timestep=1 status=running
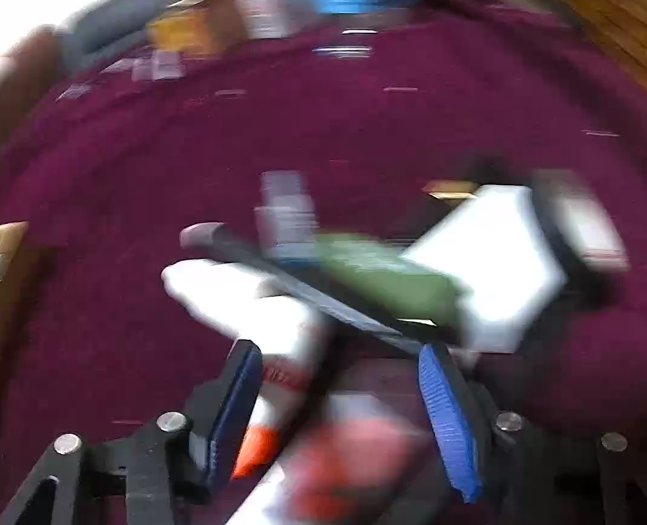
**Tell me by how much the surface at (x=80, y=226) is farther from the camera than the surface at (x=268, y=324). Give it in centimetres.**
11.0 centimetres

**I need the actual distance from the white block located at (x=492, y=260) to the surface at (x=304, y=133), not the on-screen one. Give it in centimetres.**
16.5 centimetres

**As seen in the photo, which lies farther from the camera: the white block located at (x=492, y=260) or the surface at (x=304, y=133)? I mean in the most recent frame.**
the surface at (x=304, y=133)

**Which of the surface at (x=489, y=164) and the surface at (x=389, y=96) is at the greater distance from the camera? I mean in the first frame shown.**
the surface at (x=389, y=96)

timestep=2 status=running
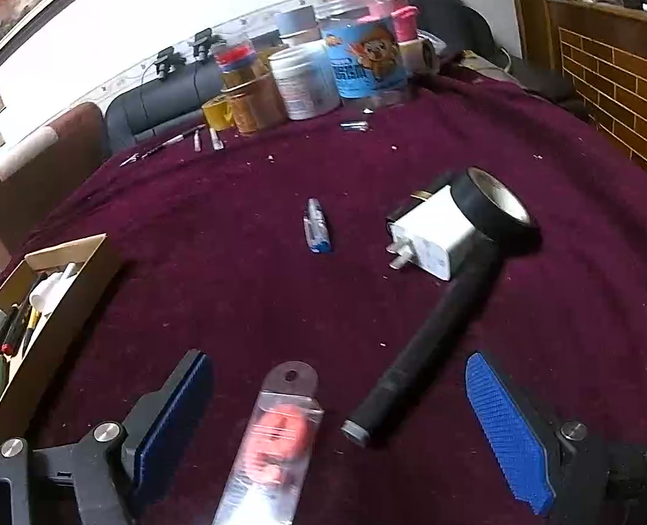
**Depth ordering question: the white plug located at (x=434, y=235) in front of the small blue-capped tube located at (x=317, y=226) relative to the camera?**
yes

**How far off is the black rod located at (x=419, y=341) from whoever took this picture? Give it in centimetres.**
17.7 centimetres

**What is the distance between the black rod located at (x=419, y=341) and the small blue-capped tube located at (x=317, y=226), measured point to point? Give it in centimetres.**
13.7 centimetres

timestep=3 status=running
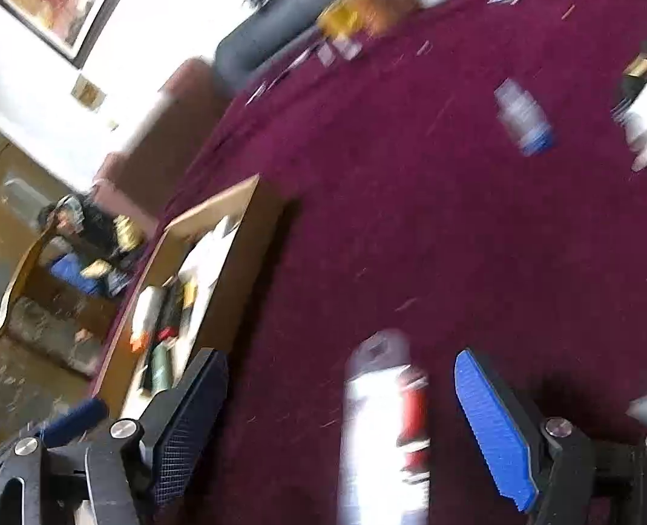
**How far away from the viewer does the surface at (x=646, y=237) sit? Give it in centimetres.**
11.1 centimetres

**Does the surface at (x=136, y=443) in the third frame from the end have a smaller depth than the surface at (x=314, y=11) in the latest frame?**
yes

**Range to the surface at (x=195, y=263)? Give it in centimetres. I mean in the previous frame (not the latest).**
31.2 centimetres

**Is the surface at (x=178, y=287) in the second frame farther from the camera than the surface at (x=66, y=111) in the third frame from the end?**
no

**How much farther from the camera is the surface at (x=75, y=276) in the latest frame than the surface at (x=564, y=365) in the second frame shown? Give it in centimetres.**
181.7 centimetres

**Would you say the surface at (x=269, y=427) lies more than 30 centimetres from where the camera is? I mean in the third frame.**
no

